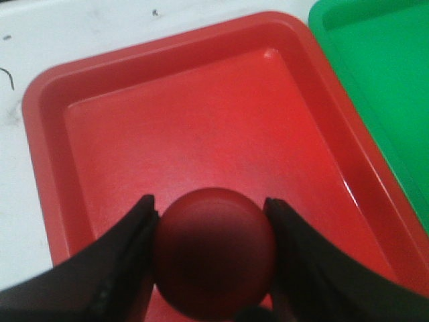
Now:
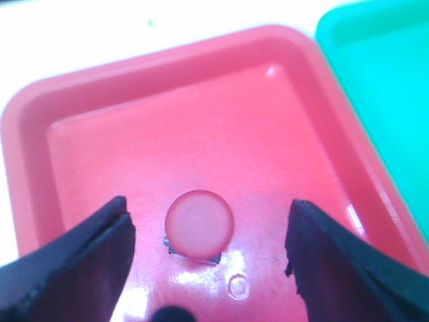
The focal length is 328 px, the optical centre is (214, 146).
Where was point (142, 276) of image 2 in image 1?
hidden
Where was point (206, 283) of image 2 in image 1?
hidden
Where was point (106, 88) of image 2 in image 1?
[116, 72]
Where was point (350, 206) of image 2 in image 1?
[340, 173]
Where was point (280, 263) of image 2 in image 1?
hidden
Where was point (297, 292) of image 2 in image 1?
hidden
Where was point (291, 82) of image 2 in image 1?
[286, 63]
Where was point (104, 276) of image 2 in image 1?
on the gripper
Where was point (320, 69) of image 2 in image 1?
[312, 50]
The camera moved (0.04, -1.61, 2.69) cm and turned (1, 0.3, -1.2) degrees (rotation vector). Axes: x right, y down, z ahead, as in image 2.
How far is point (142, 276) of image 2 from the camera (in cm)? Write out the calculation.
Match in image 1: hidden, so can't triangulate
Depth: about 23.5 cm
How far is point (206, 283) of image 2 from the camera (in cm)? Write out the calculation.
Match in image 1: hidden, so can't triangulate
Depth: about 23.6 cm
